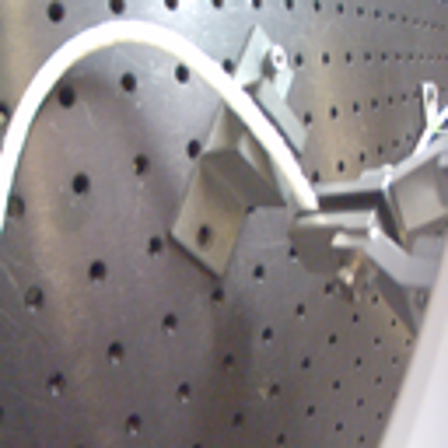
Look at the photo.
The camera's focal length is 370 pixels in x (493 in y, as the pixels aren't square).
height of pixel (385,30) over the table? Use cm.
about 0.0 centimetres
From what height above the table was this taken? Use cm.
about 13.1 centimetres
